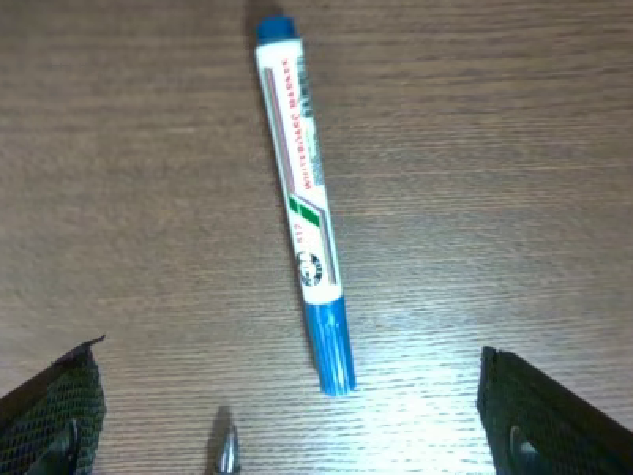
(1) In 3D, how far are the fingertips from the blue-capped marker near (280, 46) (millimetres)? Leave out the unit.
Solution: 113
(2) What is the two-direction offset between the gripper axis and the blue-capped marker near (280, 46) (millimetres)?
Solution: 6 to the left; 43 up
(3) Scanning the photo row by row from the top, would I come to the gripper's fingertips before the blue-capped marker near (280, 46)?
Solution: no
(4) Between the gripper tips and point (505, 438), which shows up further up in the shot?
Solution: the gripper tips
